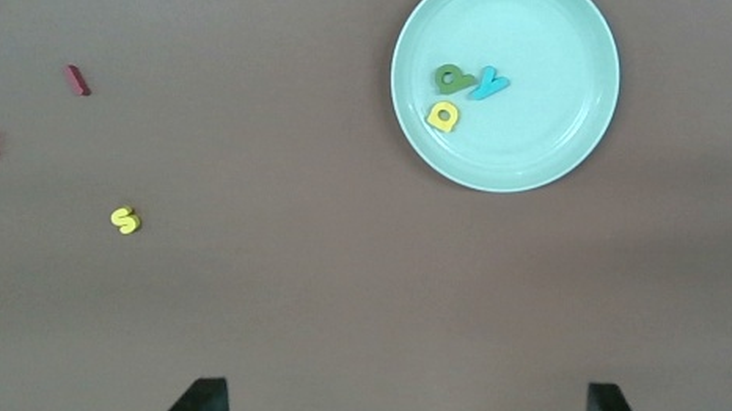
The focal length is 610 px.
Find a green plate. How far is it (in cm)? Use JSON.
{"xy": [552, 94], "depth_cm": 55.4}
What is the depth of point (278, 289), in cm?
60.9
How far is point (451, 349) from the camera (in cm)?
62.5
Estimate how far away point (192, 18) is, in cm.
54.1
